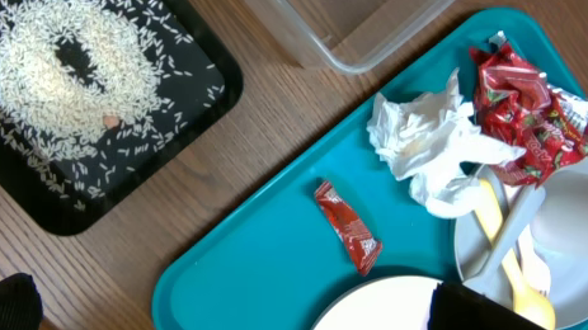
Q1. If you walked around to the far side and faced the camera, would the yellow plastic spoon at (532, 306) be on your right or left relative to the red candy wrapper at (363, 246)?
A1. left

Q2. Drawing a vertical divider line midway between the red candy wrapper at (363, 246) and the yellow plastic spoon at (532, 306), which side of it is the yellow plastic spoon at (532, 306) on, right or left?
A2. right

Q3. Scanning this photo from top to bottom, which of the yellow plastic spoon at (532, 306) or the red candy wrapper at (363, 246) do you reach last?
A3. the yellow plastic spoon

